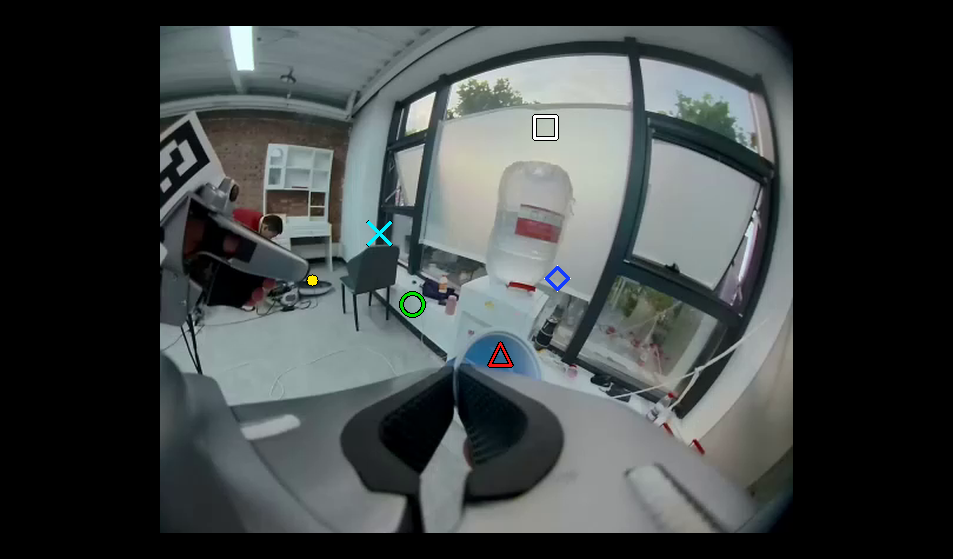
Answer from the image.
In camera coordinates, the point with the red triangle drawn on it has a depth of 0.13 m.
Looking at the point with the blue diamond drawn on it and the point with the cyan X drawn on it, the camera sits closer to the point with the blue diamond drawn on it.
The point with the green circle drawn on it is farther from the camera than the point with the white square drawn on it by 0.48 m.
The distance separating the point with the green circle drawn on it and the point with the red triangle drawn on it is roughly 1.42 m.
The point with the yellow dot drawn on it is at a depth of 1.64 m.
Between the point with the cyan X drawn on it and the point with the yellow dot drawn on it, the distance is 1.06 m.
